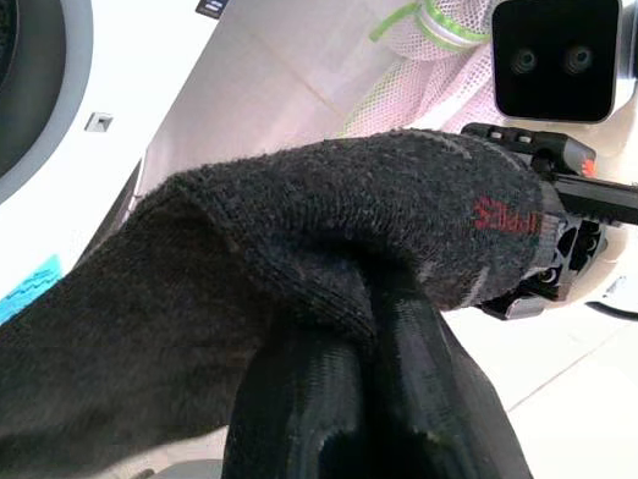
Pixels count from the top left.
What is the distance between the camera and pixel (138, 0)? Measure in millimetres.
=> Depth: 414 millimetres.
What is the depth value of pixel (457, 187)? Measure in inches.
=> That's 3.5 inches.
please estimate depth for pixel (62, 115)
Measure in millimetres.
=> It's roughly 447 millimetres from the lens.
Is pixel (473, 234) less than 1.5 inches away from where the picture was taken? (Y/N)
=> N.
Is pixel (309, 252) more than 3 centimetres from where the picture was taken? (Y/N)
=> Y.
